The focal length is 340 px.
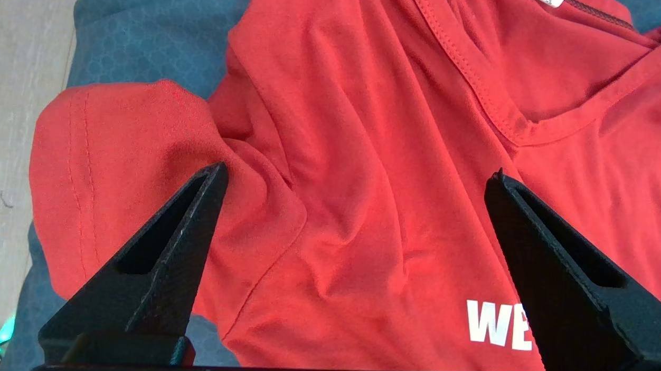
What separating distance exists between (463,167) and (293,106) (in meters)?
0.10

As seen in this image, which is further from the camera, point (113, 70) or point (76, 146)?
point (113, 70)

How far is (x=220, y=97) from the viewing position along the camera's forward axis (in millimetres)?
157

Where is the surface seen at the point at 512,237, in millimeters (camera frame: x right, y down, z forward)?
(52, 15, 98)

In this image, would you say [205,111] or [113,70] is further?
[113,70]

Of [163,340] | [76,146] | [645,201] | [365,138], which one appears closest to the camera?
[163,340]

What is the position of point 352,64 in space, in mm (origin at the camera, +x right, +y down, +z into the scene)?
(10, -59, 164)

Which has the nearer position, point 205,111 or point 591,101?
point 205,111

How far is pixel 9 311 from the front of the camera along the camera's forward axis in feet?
2.27

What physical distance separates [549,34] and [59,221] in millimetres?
256

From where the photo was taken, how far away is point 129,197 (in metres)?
0.13

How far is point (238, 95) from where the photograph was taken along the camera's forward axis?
154 mm

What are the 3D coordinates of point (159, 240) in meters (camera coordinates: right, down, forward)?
(-0.043, 0.014, 0.084)

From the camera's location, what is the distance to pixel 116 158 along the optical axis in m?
0.13

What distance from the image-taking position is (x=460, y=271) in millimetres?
185

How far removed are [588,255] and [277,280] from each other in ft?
0.40

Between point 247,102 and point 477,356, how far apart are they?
0.18 meters

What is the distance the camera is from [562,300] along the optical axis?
77 millimetres

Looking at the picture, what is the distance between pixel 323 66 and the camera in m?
0.16

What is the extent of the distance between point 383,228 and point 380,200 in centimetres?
1.4

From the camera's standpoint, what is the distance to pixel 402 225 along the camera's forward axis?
177mm

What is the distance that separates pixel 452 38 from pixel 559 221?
0.12 m

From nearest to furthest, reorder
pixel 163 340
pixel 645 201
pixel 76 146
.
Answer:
pixel 163 340 < pixel 76 146 < pixel 645 201
